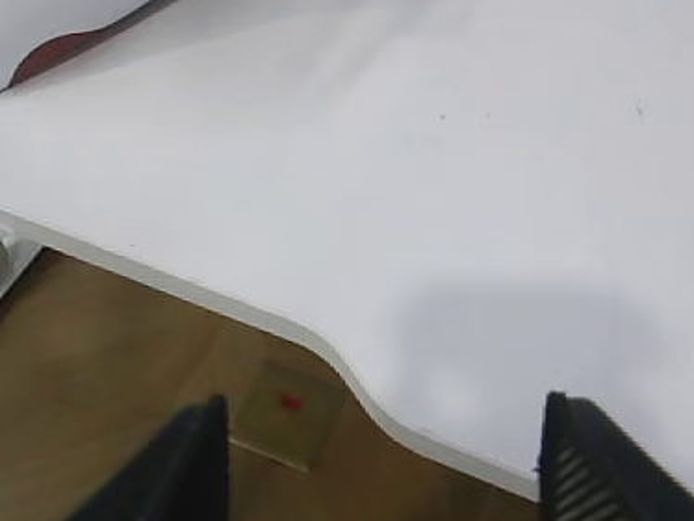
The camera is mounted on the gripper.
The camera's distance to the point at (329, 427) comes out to one hundred twenty-five centimetres.
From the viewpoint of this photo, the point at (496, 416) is thirty-four centimetres away.
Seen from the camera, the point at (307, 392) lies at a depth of one hundred twenty-eight centimetres.
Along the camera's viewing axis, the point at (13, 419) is one hundred twenty-five centimetres out.
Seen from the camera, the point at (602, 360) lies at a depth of thirty-five centimetres.
